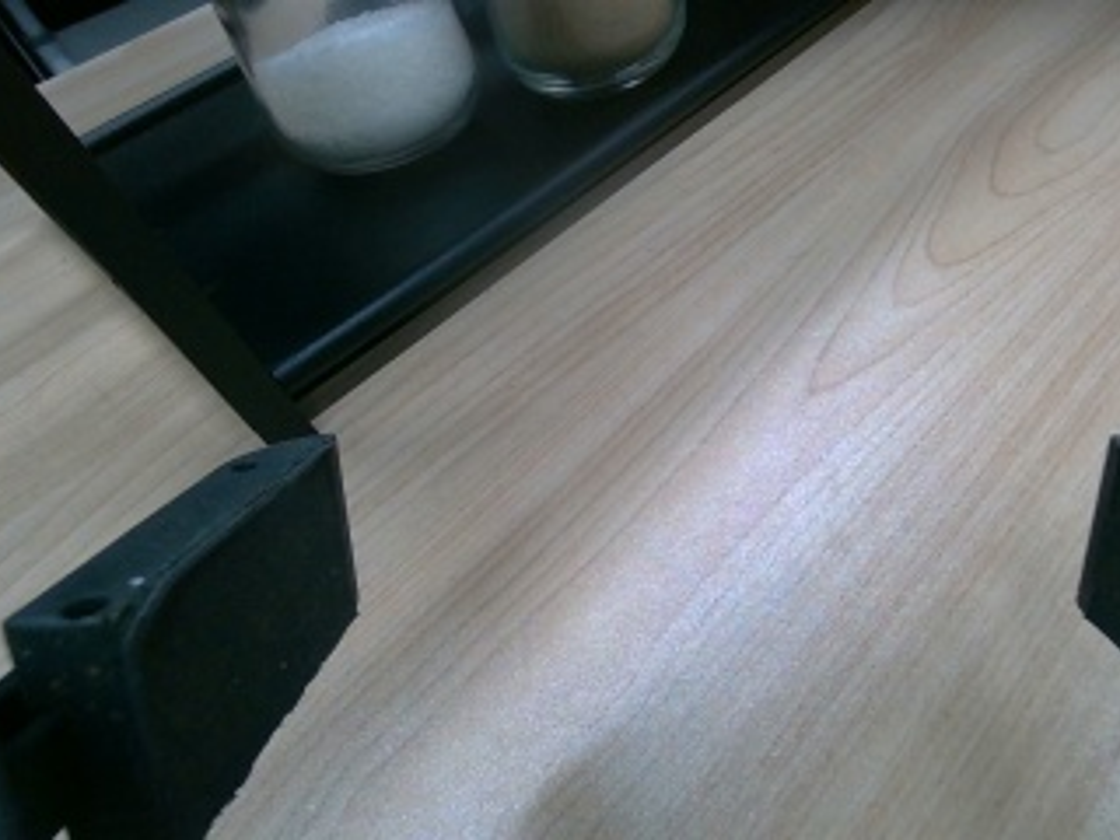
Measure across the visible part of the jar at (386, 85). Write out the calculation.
True size ≈ 6.1 cm
Endpoints: (253, 85), (474, 85)
Size in pixels = 474 − 253 = 221 px
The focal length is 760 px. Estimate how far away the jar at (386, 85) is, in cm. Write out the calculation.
Depth = focal length × true size ÷ size in pixels = 760 × 6.1 ÷ 221 = 21.0 cm
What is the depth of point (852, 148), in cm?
20.6
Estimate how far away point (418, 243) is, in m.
0.200
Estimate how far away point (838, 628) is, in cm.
12.1
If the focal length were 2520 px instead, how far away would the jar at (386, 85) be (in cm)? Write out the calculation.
Depth = focal length × true size ÷ size in pixels = 2520 × 6.1 ÷ 221 = 69.6 cm
